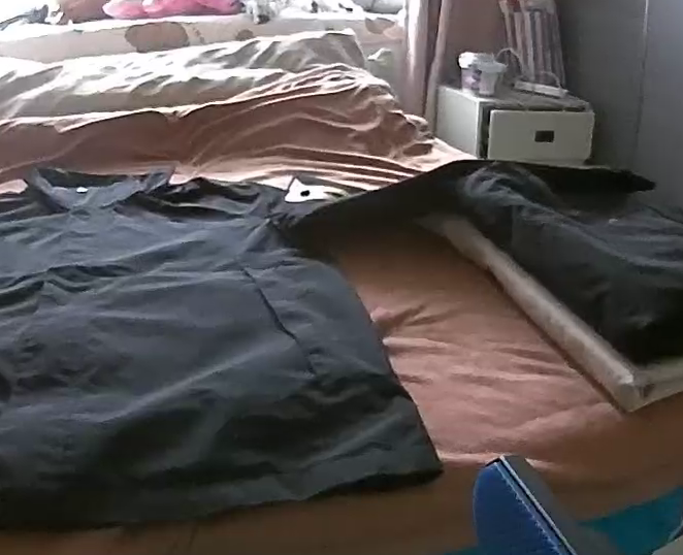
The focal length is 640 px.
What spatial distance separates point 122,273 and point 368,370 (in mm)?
256

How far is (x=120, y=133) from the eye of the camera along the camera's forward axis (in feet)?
3.723

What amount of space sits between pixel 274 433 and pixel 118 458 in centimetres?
9.4

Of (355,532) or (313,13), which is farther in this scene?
(313,13)

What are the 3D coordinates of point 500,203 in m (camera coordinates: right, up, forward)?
(0.151, 0.068, 0.598)

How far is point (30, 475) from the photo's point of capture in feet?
1.059

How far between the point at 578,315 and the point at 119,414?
0.350 m

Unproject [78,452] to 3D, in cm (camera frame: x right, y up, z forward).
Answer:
(-14.6, -10.1, 34.0)

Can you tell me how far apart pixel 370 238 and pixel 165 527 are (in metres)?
0.425

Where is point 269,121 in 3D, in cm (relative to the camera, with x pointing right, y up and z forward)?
(-12.5, 28.4, 116.0)

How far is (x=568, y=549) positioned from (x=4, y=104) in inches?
61.19

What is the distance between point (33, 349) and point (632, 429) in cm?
43.8

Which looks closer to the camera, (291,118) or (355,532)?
(355,532)

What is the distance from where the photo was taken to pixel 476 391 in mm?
452

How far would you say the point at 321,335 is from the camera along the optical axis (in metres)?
0.472

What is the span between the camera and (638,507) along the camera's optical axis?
0.455 meters

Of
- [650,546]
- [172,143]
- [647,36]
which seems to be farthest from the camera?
[647,36]

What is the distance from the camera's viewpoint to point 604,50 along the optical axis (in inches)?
70.42

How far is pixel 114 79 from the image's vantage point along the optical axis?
4.489 ft

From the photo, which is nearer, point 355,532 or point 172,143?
point 355,532

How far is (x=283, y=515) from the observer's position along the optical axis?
35.6cm

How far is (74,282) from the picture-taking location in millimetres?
536

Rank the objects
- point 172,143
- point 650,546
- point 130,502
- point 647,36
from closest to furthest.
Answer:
point 130,502, point 650,546, point 172,143, point 647,36
